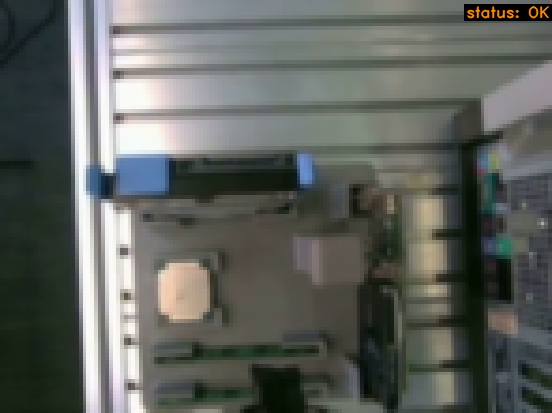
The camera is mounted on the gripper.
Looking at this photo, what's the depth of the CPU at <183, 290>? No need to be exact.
35 cm

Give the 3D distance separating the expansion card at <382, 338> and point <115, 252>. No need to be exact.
23 cm

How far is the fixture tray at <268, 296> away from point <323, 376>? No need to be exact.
9 cm

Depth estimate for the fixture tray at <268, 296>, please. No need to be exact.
37 cm

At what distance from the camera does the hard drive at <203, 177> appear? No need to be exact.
22 cm

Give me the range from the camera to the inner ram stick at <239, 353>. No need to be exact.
35 cm

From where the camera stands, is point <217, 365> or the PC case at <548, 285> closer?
the PC case at <548, 285>

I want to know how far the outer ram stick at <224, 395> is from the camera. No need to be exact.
35 cm

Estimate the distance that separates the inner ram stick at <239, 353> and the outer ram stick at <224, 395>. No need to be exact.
4 cm

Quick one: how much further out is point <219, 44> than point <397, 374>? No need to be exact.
9 cm

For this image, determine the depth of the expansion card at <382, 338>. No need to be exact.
30 cm

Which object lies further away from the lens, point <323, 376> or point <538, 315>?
point <323, 376>

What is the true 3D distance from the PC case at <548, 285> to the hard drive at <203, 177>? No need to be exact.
25 cm

